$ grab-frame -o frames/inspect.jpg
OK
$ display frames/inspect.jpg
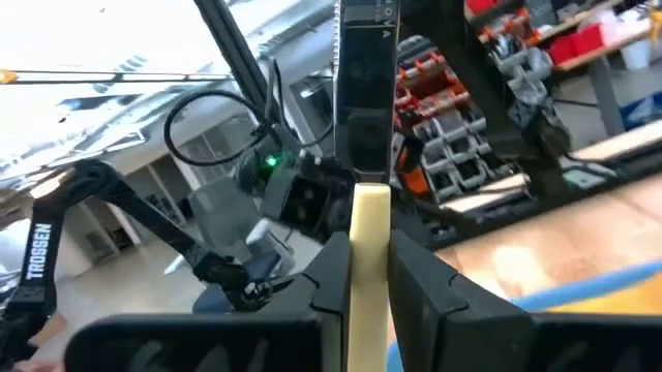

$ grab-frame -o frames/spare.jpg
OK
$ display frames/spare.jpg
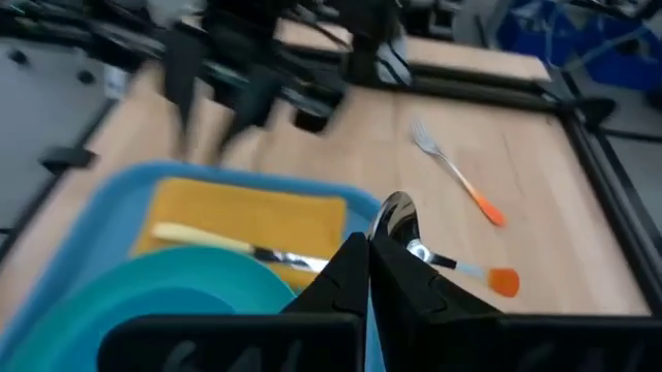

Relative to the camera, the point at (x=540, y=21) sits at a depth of 222 cm.
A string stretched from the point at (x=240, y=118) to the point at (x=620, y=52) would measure 282 cm.
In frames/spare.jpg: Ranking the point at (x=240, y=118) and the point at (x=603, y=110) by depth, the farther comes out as the point at (x=603, y=110).
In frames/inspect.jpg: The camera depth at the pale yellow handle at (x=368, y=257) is 10 cm.
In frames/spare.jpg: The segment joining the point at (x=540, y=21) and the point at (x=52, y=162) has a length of 274 cm.
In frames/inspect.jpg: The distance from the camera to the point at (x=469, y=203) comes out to 65 cm.
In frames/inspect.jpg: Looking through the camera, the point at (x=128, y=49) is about 387 cm away.
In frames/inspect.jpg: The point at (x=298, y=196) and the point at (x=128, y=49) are 459 cm apart.
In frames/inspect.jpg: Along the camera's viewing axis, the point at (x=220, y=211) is 214 cm out.
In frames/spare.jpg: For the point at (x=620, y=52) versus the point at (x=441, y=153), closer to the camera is the point at (x=441, y=153).
